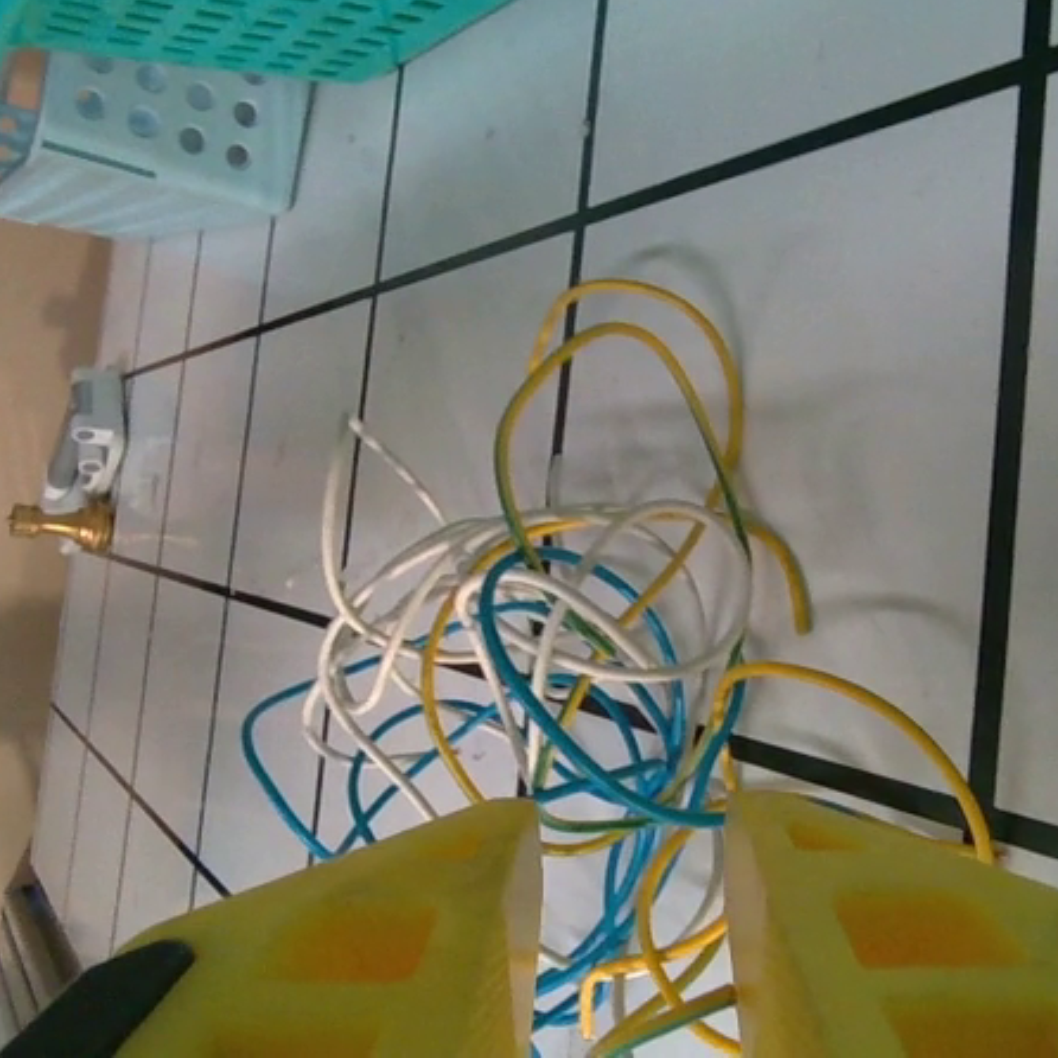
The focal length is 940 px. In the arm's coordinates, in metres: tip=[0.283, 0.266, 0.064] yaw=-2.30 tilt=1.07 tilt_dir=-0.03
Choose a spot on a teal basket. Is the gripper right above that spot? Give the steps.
Teal basket: pixel (328, 1)
Spot straight below the gripper: (926, 815)
Gap right in the picture ≈ -0.105 m
Gap up in the picture ≈ 0.182 m
Picture right, in the arm's axes = (cos(yaw), sin(yaw)) = (cos(-2.30), sin(-2.30)) = (-0.666, -0.746)
Picture up, in the arm's axes = (-sin(yaw), cos(yaw)) = (0.746, -0.666)
Move = gap right × picture right + gap up × picture up = -0.105 × (-0.666, -0.746) + 0.182 × (0.746, -0.666) = (0.206, -0.043) m
Goal = tip + move = (0.283, 0.266) + (0.206, -0.043) = (0.489, 0.223) m
Distance to move = √(0.206² + (-0.043)²) = 0.210 m
Lined up (within 0.02 m)? 0.210 ≥ 0.02, so no
